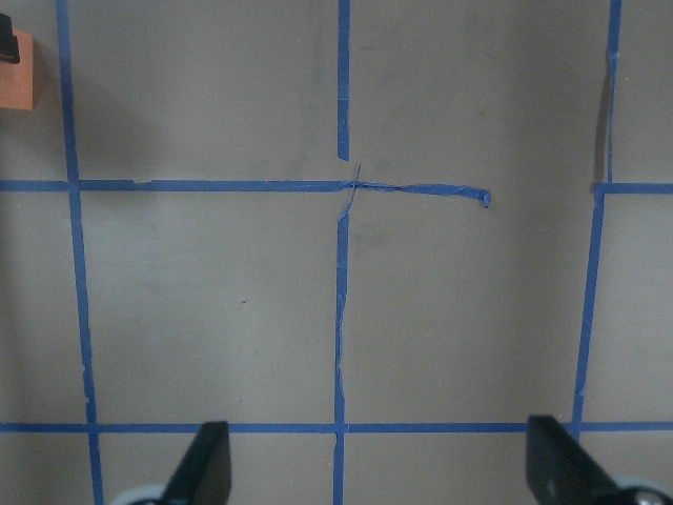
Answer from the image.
[request] Tool tip moves 16 centimeters along its heading. Still short of the orange block near (15, 76) afterwards? (Y/N)
[reply] Y
[request] Quick one: lateral offset from the jaws to the orange block near (15, 76) in centimetres? A rough figure will do.
[reply] My estimate is 29 centimeters left.
